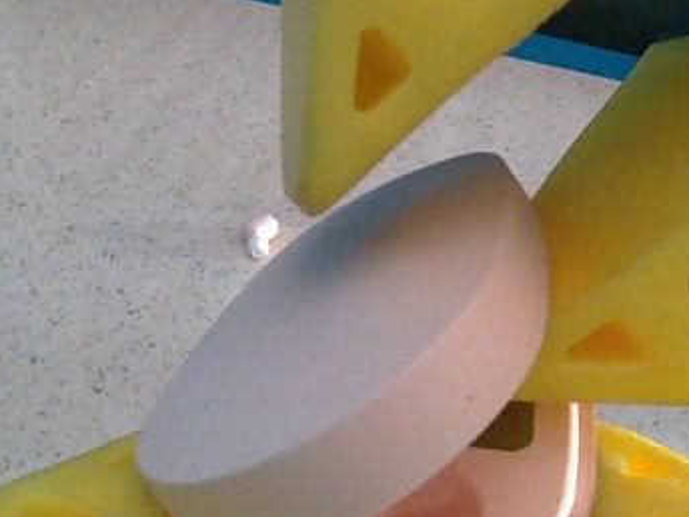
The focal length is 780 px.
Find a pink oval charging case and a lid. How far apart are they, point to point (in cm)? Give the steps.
Pink oval charging case: pixel (337, 349), depth ≈ 6.3 cm
Lid: pixel (377, 345), depth ≈ 6.0 cm
Gap across the image ≈ 0.3 cm
Depth gap = 6.3 − 6.0 = 0.3 cm
Straight-line distance = √(gap across the image² + depth gap²) = √(0.3² + 0.3²) = 0.4 cm
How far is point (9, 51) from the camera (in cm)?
57.0
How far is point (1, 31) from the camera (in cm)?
58.8
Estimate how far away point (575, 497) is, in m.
0.07
